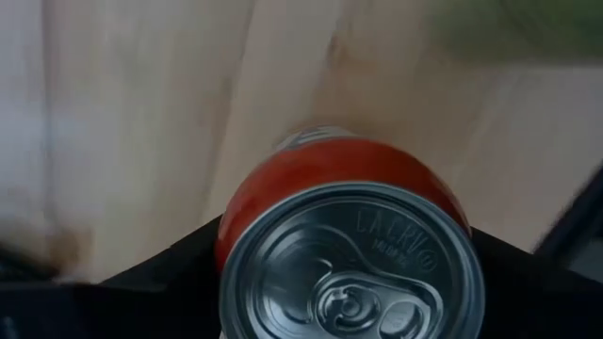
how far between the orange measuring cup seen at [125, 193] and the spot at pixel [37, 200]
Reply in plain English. I don't see any orange measuring cup in this image.
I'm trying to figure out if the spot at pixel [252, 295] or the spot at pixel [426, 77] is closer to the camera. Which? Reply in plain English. Comparing the spot at pixel [252, 295] and the spot at pixel [426, 77], the smaller distance from the camera belongs to the spot at pixel [252, 295].
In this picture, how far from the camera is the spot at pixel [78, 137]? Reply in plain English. Relative to the camera, the spot at pixel [78, 137] sits at a depth of 21.8 cm.
